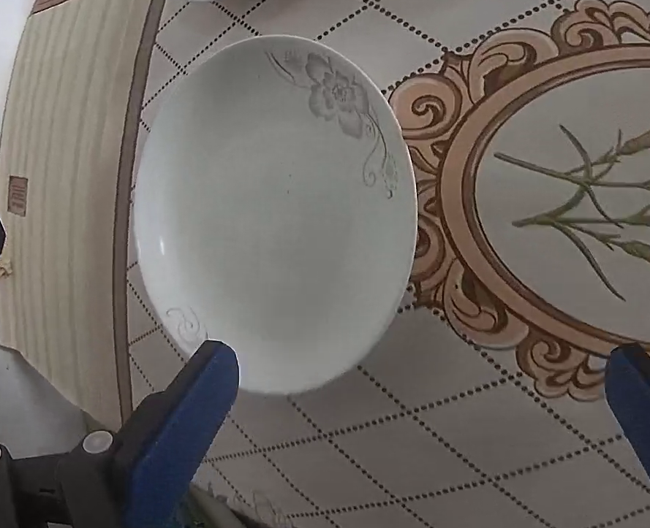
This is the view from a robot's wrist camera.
Query: Between the grey flower at <335, 94> and the point at <587, 31>, what's closest to the camera?
Result: point at <587, 31>
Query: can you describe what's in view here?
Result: a white plate with a grey floral design sits empty on a patterned tablecloth. to its right the cloth has a printed brown scrollwork frame with green stems inside, and a cream striped surface shows on the left. two blue gripper fingers reach in from the lower edges.
Query: Can you tell me which is farther away, the point at <444, 467> or the point at <547, 12>?
Result: point at <444, 467>
Query: Depth-wise, how much farther is the point at <117, 252> than the point at <482, 148>? (Unit: meters)
Result: 0.158
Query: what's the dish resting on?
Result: it's on a light tablecloth with a dotted diamond pattern and a brown ornate print.
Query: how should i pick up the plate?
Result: gently, by its rim
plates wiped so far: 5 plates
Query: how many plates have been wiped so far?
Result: 5 plates have been wiped so far.
